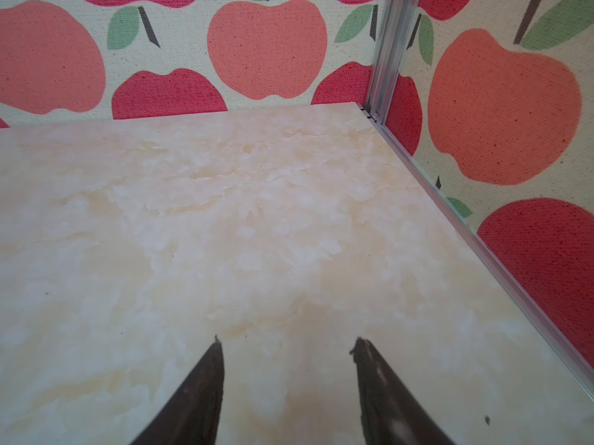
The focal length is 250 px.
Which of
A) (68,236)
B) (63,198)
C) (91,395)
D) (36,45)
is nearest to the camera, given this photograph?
(91,395)

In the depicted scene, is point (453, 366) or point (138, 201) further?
point (138, 201)

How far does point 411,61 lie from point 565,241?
0.991 feet

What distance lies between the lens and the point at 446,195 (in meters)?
0.35

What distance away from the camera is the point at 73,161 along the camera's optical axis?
0.971 feet

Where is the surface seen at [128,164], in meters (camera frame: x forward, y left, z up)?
(0.296, 0.207, 0.067)

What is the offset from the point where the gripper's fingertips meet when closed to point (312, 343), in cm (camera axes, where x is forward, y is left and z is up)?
(8.2, -1.4, -3.2)

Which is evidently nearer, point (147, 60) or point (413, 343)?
point (413, 343)

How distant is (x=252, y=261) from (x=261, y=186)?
95 millimetres

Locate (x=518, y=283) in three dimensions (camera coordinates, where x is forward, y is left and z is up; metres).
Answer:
(0.258, -0.220, -0.056)

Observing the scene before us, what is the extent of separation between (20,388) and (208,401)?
0.17 meters

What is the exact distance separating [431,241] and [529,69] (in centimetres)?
17.3

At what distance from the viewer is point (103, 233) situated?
229 millimetres

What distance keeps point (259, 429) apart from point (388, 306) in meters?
0.12

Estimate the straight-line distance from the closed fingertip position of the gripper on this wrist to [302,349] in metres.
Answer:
0.09

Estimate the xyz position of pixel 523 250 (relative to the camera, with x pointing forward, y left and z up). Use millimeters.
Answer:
(256, -225, -25)

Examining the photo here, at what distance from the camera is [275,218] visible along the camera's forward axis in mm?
251

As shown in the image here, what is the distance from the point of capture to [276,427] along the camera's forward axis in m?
0.15

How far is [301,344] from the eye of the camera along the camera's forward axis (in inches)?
6.97

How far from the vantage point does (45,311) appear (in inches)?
7.17

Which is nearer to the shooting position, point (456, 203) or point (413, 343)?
point (413, 343)

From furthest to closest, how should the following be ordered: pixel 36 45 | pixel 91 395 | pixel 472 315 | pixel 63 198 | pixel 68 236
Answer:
pixel 36 45 > pixel 63 198 > pixel 68 236 > pixel 472 315 > pixel 91 395

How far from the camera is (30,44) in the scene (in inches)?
12.49

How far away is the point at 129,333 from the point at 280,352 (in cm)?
10.7

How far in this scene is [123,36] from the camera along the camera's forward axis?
1.095 ft

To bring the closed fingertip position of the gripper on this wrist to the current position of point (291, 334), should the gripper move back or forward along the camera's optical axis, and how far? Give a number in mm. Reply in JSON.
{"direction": "forward", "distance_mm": 84}

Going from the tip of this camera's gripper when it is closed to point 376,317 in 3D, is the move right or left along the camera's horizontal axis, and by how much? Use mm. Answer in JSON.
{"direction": "right", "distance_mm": 63}
